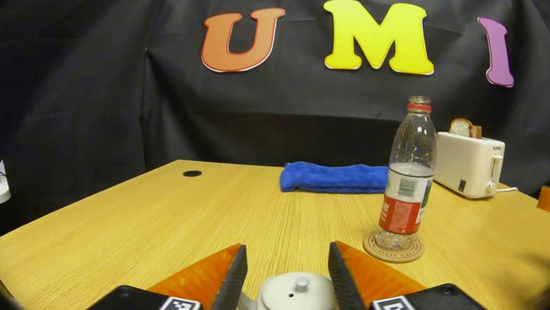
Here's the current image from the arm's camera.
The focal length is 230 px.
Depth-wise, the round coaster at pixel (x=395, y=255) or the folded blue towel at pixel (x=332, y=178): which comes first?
The round coaster.
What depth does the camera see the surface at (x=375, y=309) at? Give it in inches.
Roughly 2.3 inches.
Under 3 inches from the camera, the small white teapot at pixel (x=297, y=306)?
No.
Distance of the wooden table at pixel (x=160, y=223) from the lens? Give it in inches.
Roughly 11.7 inches.
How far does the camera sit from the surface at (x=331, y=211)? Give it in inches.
Roughly 14.8 inches.
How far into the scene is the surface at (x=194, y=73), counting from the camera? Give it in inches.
Roughly 26.0 inches.
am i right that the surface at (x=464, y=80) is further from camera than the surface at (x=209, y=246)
Yes.
